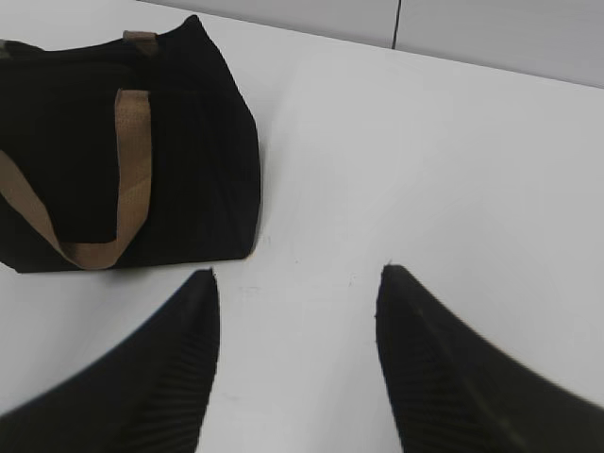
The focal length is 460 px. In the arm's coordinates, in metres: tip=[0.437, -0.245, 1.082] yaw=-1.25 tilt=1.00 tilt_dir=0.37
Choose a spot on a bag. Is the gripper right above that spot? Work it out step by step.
Bag: pixel (190, 159)
Spot straight below the gripper: (322, 443)
Error right in the picture ≈ -0.096 m
Error up in the picture ≈ 0.193 m
Picture right, in the arm's axes = (cos(yaw), sin(yaw)) = (cos(-1.25), sin(-1.25)) = (0.315, -0.949)
Picture up, in the arm's axes = (-sin(yaw), cos(yaw)) = (0.949, 0.315)
Move = error right · picture right + error up · picture up = -0.096 · (0.315, -0.949) + 0.193 · (0.949, 0.315) = (0.153, 0.152) m
Goal = tip + move = (0.437, -0.245) + (0.153, 0.152) = (0.590, -0.093) m
Distance to move = √(0.153² + 0.152²) = 0.216 m
Lined up (within 0.02 m)? 0.216 ≥ 0.02, so no
